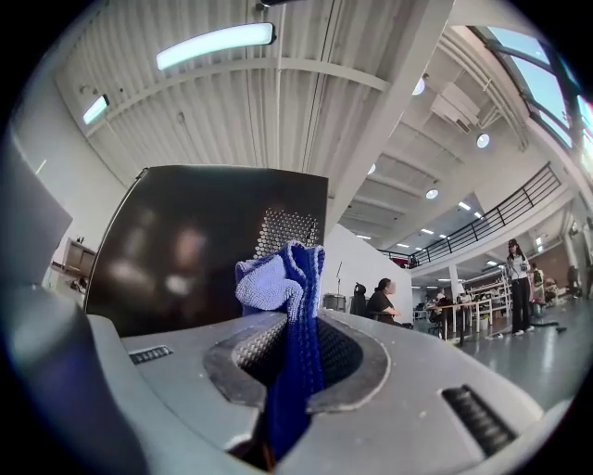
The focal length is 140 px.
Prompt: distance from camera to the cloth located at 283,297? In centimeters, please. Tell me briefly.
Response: The camera sees the cloth located at 283,297 at a depth of 9.3 centimeters.

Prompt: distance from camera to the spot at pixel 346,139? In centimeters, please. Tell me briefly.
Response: The camera sees the spot at pixel 346,139 at a depth of 155.6 centimeters.

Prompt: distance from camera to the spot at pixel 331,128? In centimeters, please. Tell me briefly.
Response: The camera sees the spot at pixel 331,128 at a depth of 145.3 centimeters.

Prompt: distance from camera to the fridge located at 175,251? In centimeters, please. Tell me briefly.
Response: The camera sees the fridge located at 175,251 at a depth of 11.8 centimeters.

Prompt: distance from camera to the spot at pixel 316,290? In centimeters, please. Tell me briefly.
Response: The camera sees the spot at pixel 316,290 at a depth of 9.3 centimeters.

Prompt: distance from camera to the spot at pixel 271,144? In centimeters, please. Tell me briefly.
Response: The camera sees the spot at pixel 271,144 at a depth of 174.0 centimeters.

